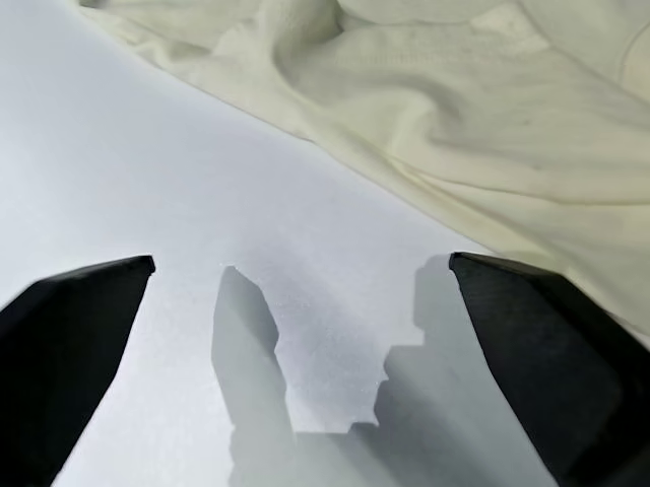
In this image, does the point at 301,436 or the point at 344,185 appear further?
the point at 344,185

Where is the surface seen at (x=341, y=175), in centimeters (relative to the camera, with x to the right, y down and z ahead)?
(0.8, -4.1, 15.0)

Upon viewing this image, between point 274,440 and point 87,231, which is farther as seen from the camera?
point 87,231

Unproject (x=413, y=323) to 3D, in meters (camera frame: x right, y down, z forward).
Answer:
(0.036, 0.026, 0.123)

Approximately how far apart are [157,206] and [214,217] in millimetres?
34

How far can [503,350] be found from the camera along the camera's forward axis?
0.246ft

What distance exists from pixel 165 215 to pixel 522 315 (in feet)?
0.522

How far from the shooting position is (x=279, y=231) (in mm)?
146

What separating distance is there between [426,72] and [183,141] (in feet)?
0.445

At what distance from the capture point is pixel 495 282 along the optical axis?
78 millimetres

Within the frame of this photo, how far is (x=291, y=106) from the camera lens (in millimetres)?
162

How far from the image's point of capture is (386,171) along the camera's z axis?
5.62 inches

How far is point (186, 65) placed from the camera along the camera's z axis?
190 millimetres

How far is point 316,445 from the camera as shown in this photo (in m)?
0.112

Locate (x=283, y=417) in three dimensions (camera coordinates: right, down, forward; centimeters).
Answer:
(-1.6, 6.0, 11.7)

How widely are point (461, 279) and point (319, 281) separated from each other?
0.197 ft

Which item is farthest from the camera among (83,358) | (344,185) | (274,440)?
(344,185)

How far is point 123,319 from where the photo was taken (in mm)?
86

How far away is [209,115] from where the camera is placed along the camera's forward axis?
0.177 m

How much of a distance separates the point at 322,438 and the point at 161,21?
10.65 inches

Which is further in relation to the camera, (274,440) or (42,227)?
(42,227)

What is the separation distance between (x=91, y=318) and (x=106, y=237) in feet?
0.346

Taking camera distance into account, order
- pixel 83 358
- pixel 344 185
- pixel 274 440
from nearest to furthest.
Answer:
pixel 83 358 < pixel 274 440 < pixel 344 185
